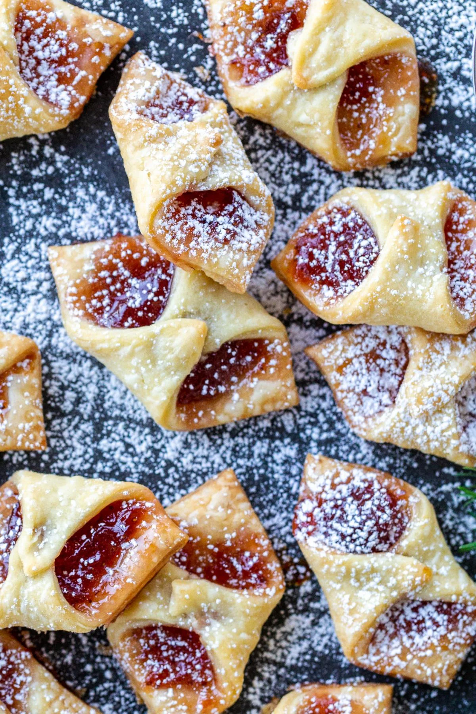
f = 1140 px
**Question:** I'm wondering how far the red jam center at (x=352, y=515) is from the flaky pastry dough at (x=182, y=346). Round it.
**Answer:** 0.06 m

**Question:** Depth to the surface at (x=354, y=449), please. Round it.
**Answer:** 0.30 m

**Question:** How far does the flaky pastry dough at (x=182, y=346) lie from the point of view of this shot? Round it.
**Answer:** 0.27 m

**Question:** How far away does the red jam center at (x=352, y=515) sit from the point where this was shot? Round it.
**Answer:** 0.29 m

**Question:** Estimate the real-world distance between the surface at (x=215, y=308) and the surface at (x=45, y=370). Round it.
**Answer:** 0.05 m

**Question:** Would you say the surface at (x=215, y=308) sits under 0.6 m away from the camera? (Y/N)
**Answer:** Y

